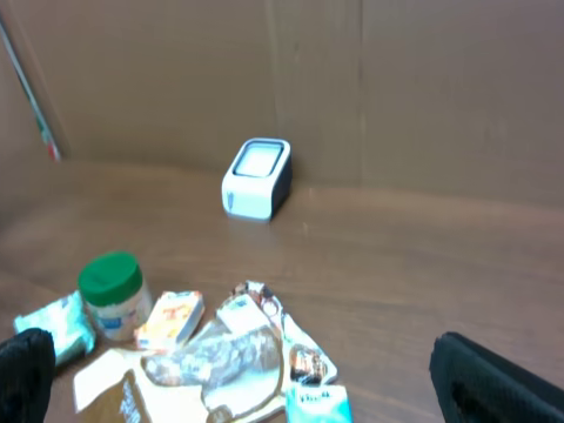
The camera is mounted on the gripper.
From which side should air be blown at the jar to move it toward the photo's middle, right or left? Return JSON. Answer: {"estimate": "left"}
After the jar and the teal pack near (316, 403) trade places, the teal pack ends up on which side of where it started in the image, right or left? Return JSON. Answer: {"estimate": "left"}
